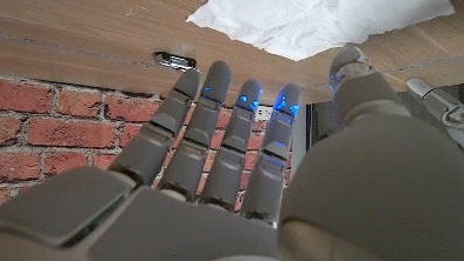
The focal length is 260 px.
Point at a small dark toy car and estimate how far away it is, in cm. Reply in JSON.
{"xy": [174, 61], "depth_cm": 41.4}
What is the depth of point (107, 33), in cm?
33.2
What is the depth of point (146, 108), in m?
0.735
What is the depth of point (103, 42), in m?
0.364
